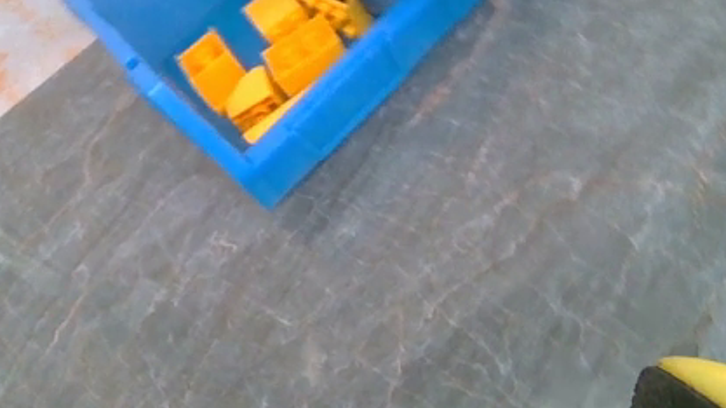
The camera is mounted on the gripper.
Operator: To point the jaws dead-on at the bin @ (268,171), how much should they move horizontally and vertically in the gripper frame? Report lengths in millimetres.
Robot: 18 millimetres to the left, then 108 millimetres down
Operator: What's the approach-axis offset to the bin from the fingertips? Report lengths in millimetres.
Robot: Approximately 256 millimetres
